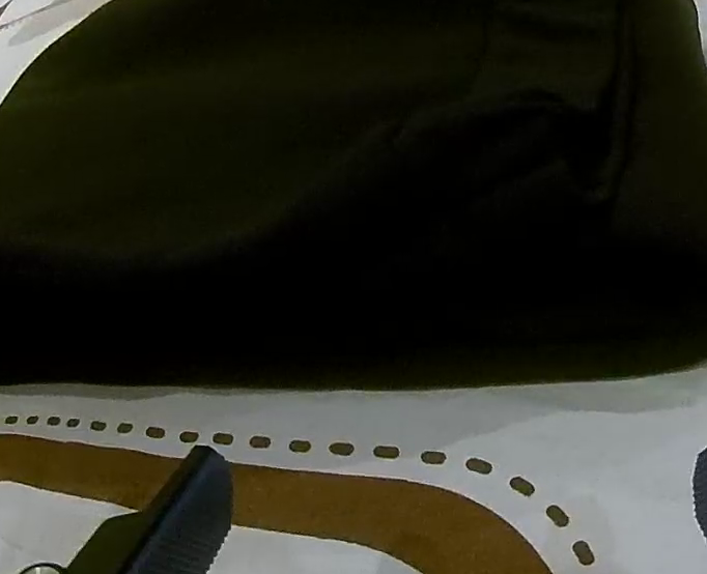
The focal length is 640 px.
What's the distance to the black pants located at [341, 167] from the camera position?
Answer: 15.2 centimeters
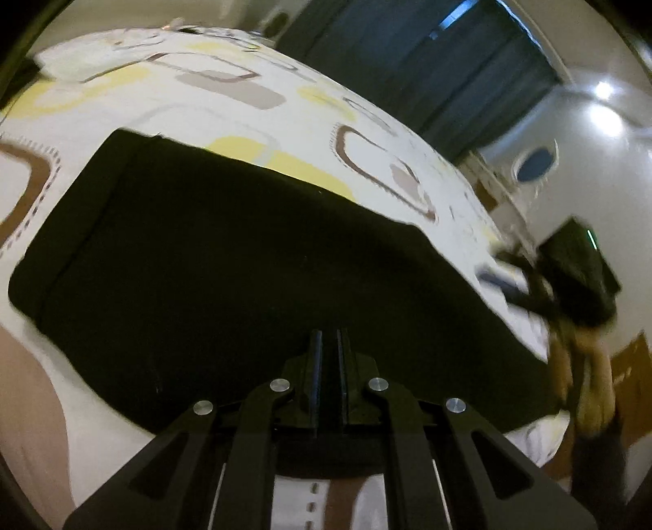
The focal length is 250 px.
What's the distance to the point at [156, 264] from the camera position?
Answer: 10.3 centimeters
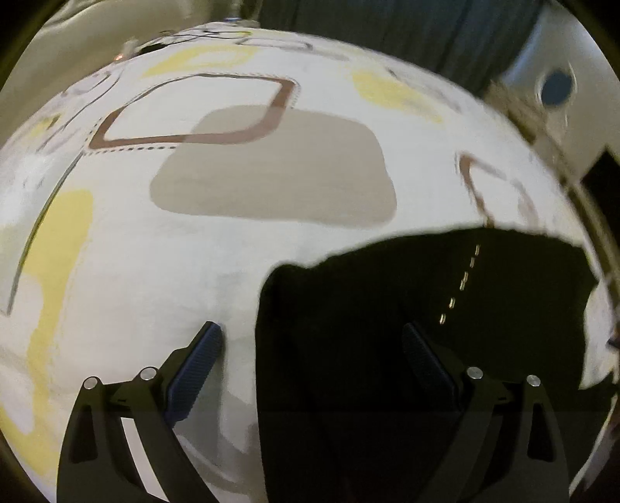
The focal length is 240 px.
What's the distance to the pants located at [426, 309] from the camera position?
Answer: 13.3 centimeters
